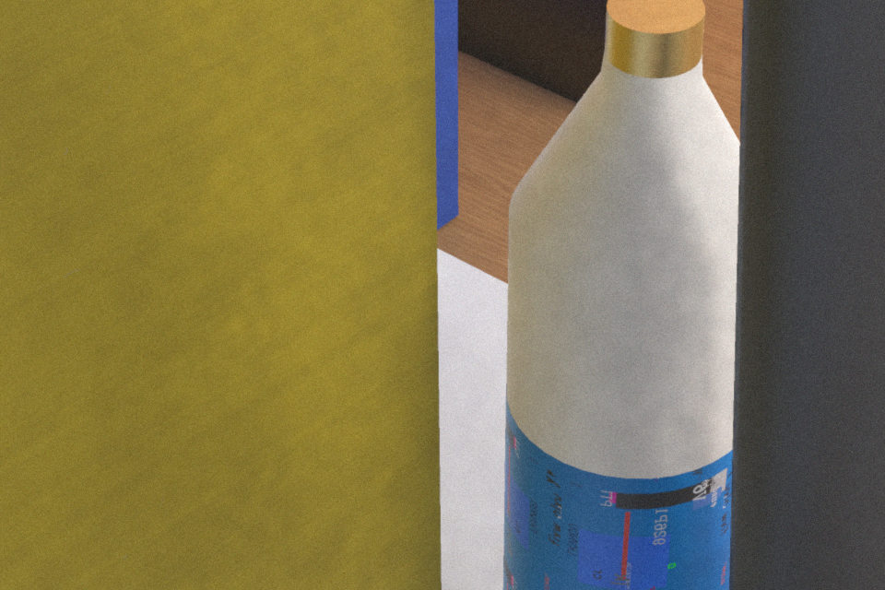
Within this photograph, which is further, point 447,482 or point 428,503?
point 447,482

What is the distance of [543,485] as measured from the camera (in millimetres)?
727

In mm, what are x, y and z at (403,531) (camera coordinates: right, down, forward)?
(-13, 81, 724)

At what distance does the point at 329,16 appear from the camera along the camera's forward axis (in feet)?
1.893

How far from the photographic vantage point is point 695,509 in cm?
72.3

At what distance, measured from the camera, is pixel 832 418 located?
54.7cm

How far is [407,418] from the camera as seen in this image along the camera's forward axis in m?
0.694

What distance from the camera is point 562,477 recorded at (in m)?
0.718

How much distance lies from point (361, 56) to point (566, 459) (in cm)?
18.1

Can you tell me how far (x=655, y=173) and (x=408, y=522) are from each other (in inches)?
6.17

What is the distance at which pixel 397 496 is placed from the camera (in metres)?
0.711

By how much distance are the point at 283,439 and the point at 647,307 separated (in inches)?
4.75

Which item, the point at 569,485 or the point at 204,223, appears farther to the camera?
the point at 569,485

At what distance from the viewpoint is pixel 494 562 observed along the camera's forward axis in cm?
89.1

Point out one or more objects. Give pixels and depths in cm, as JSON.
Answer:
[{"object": "bottle", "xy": [625, 325], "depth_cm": 66.6}]

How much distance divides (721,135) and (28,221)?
0.771 ft

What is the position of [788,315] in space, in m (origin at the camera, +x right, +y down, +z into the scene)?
(0.087, 0.005, 0.530)
